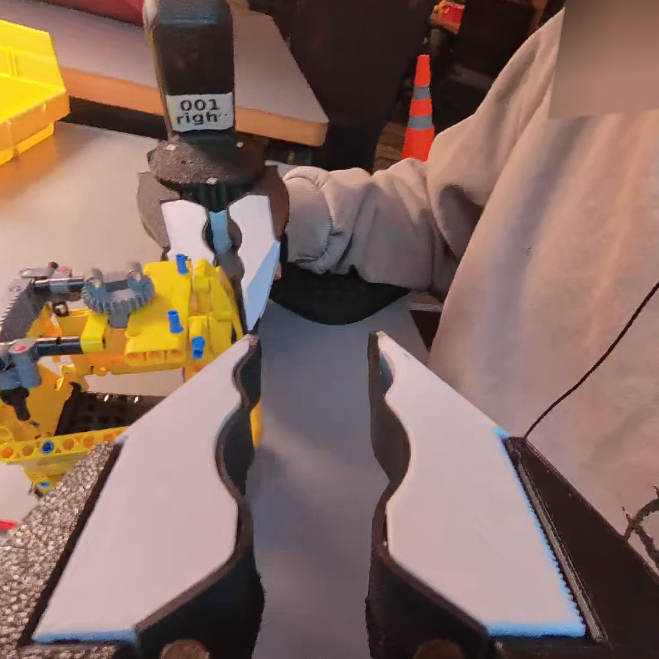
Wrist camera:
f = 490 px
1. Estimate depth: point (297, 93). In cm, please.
Its depth is about 85.3 centimeters.
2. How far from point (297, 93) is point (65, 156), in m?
Close to 0.405 meters.
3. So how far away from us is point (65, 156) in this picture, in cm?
It's roughly 59.0 centimeters from the lens.
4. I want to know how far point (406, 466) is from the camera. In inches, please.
Around 3.7 inches.
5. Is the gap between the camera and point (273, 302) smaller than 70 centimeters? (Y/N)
Y.
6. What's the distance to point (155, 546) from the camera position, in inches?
Maybe 2.7 inches.
